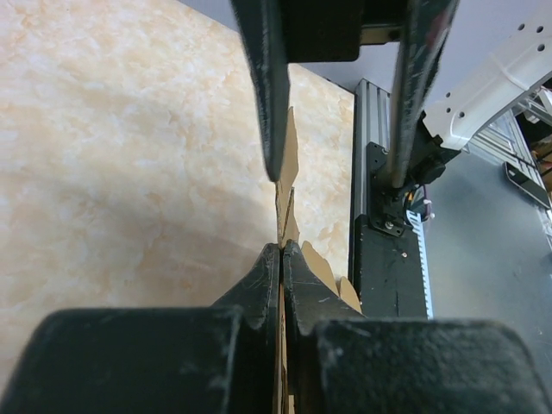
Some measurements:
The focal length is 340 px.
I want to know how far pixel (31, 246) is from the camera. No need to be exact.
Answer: 32 centimetres
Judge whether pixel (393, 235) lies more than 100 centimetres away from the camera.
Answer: no
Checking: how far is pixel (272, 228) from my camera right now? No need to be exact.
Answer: 46 centimetres
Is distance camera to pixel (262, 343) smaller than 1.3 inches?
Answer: no
